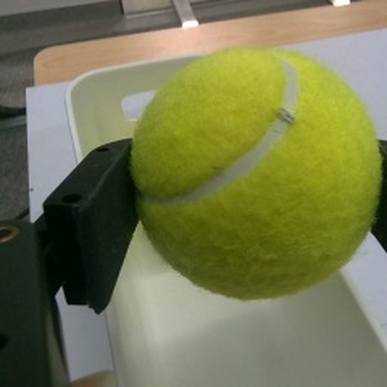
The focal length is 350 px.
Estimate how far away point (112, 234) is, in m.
0.087
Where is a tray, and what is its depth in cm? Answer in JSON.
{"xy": [88, 89], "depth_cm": 21.5}
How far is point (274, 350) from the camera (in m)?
0.205
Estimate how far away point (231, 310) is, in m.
0.219
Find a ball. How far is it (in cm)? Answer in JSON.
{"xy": [255, 170], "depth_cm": 7.7}
